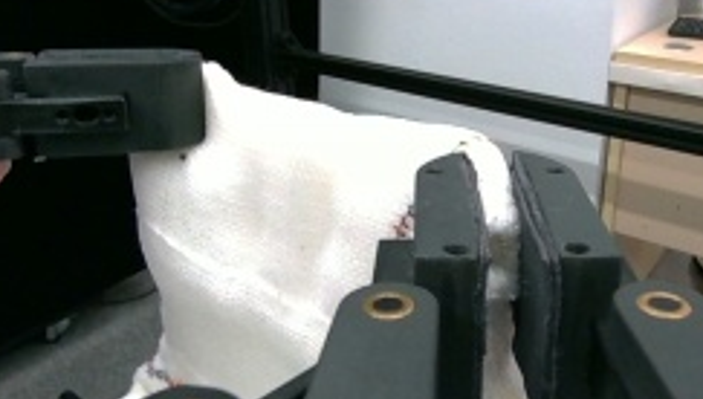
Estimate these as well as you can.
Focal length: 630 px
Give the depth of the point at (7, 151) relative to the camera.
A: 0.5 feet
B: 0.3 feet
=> A
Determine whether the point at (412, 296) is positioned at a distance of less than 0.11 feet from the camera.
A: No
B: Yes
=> A
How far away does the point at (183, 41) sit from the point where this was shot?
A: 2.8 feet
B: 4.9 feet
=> B
